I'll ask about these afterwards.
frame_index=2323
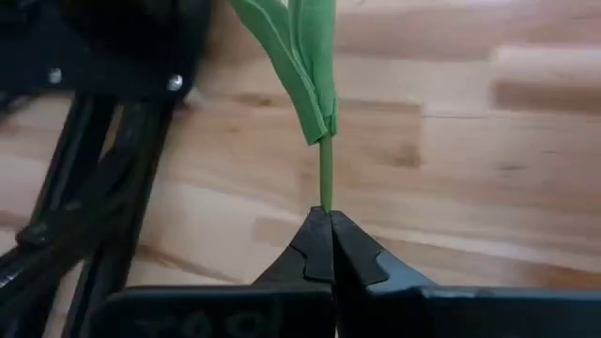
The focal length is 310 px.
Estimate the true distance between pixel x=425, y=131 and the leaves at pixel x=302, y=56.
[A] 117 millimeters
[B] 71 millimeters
[A] 117 millimeters
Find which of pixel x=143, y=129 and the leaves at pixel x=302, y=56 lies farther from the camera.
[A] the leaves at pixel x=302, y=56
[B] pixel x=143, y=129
[B] pixel x=143, y=129
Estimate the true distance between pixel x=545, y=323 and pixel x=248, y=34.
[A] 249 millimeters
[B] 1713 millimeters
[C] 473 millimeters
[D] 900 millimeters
[A] 249 millimeters
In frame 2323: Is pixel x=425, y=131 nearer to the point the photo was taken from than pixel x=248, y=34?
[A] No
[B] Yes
[B] Yes
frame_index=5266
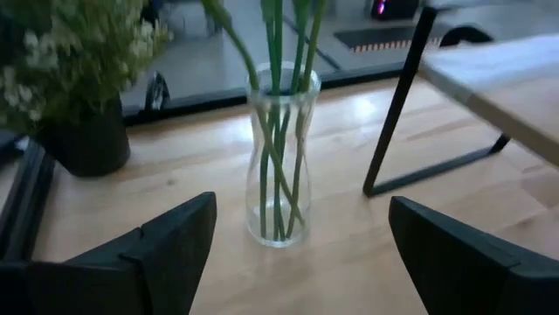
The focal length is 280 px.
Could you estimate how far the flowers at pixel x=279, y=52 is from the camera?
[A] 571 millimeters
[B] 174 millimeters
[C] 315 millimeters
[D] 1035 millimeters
[B] 174 millimeters
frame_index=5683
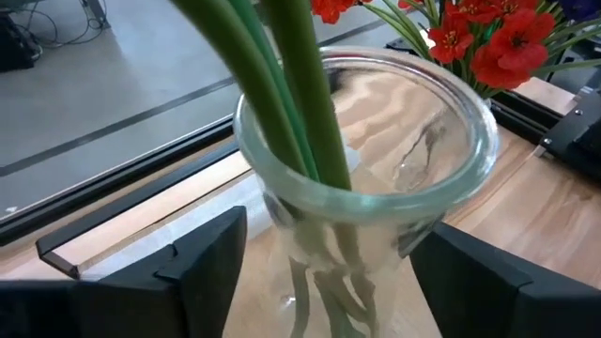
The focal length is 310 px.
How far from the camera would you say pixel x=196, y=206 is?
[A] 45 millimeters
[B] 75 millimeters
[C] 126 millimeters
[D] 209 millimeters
[D] 209 millimeters
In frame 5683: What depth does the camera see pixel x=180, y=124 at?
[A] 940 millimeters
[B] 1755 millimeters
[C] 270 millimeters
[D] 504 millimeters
[B] 1755 millimeters
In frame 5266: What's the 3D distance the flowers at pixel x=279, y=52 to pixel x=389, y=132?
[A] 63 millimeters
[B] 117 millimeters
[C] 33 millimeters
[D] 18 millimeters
[B] 117 millimeters
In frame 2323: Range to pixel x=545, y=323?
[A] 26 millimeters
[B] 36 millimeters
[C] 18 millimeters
[B] 36 millimeters
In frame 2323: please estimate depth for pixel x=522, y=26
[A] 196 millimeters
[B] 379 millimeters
[A] 196 millimeters
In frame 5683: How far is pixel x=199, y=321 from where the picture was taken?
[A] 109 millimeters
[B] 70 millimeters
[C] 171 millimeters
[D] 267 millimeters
[B] 70 millimeters
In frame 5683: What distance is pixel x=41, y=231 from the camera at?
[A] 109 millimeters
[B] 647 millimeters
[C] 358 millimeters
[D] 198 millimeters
[C] 358 millimeters
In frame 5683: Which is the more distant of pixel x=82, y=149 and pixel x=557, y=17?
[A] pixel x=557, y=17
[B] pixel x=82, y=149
[B] pixel x=82, y=149
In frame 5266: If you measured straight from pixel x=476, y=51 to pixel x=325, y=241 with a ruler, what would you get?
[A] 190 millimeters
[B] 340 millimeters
[A] 190 millimeters
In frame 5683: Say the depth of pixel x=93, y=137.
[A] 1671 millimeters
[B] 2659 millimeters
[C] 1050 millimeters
[A] 1671 millimeters
